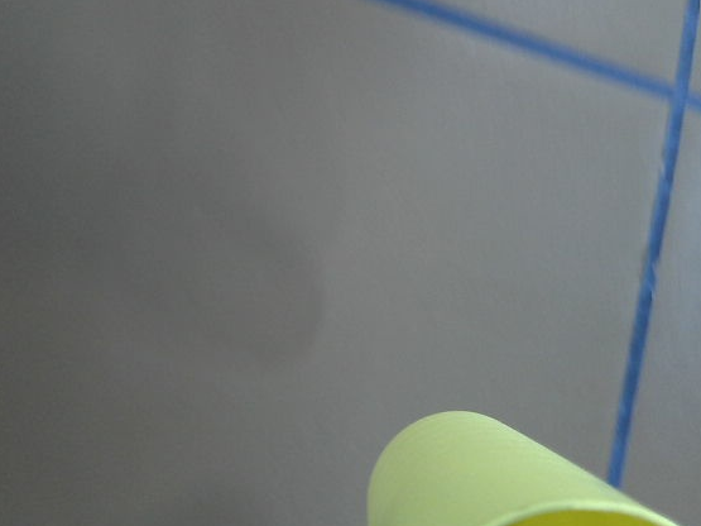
1. camera to point (351, 503) distance pls
About 312 millimetres
2. Please report the distance between the lens and point (240, 206).
About 306 millimetres
3. What depth does the camera see point (91, 462) at?
About 285 millimetres
4. How far from point (617, 324) is point (97, 226)?
About 293 millimetres
5. Which is the more faraway one, point (617, 324) or point (97, 226)?
Point (617, 324)
6. Guess how far point (8, 235) is from the lens.
About 282 millimetres
7. Depth of point (140, 205) from the viewer?
About 295 millimetres
8. Tell me how far it is between point (8, 235) and point (240, 206).
About 113 millimetres
